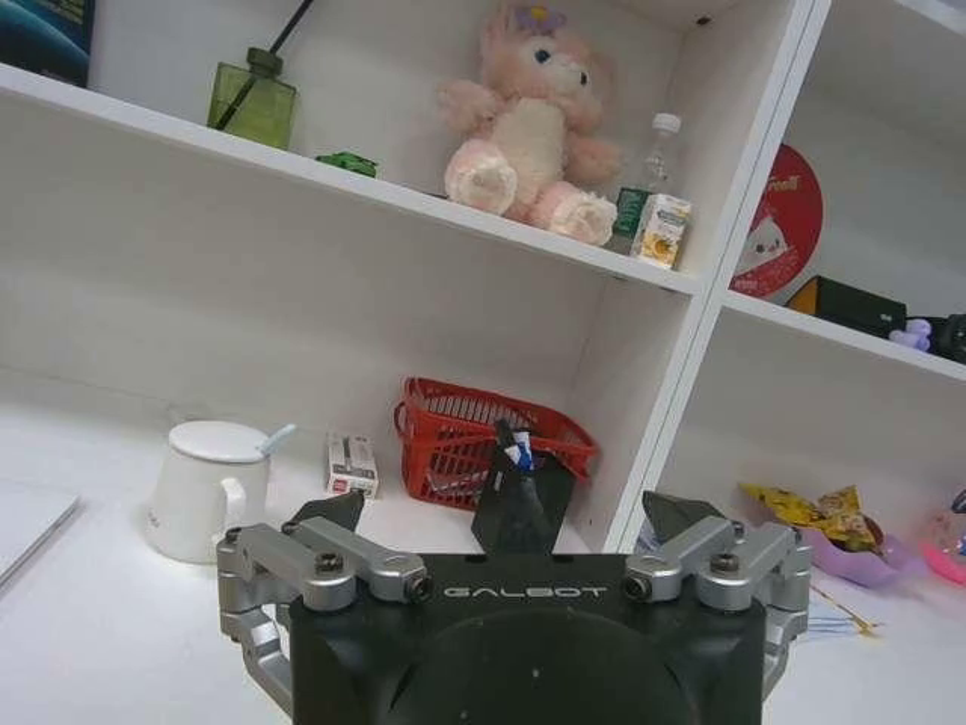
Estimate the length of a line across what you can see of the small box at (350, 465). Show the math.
Actual size ≈ 5.9 cm
Edges: (328, 465), (377, 466)
Size in pixels = √((377 - 328)² + (466 - 465)²) = 49 px
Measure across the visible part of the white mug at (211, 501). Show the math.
Actual size ≈ 11.9 cm
Edges: (194, 563), (233, 424)
Size in pixels = √((233 - 194)² + (563 - 424)²) = 144 px
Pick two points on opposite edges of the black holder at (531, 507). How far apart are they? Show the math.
Actual size ≈ 9.3 cm
Edges: (482, 493), (563, 517)
Size in pixels = √((563 - 482)² + (517 - 493)²) = 84 px
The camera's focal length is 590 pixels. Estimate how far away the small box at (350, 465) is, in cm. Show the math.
Depth = focal length × actual size / size in pixels = 590 × 5.9 / 49 = 71.0 cm
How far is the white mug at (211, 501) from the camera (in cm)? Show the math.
Depth = focal length × actual size / size in pixels = 590 × 11.9 / 144 = 48.8 cm
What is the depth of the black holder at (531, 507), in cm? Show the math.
Depth = focal length × actual size / size in pixels = 590 × 9.3 / 84 = 65.3 cm
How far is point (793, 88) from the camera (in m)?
0.598
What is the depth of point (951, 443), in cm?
106.0
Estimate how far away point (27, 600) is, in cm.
39.7
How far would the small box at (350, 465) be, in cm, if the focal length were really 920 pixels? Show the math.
Depth = focal length × actual size / size in pixels = 920 × 5.9 / 49 = 110.8 cm
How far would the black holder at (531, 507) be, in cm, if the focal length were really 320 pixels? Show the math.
Depth = focal length × actual size / size in pixels = 320 × 9.3 / 84 = 35.4 cm
